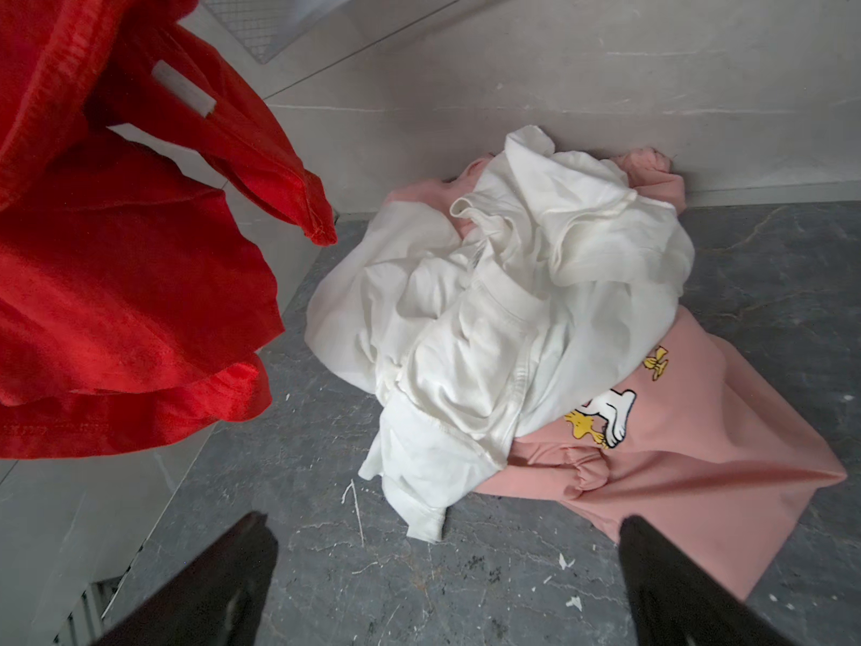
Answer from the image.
If you cut the photo in half but wanted to keep the part of the pink garment at (644, 164), which half would you keep, left or right? Right.
If this picture were projected onto a screen, which side would the red cloth at (113, 290) be on for the audience in front: right or left? Left.
